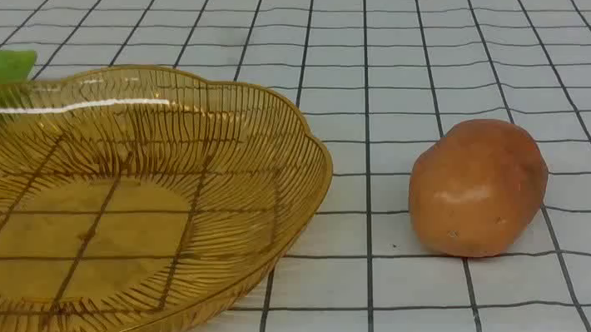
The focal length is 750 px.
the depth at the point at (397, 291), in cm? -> 35.1cm, roughly.
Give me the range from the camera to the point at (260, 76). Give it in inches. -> Close to 22.7in.
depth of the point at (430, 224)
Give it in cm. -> Its depth is about 35.2cm.
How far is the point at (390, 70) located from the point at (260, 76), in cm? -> Roughly 9.8cm.
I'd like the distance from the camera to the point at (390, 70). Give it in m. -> It's roughly 0.576m from the lens.
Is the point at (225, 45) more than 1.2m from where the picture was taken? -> nope
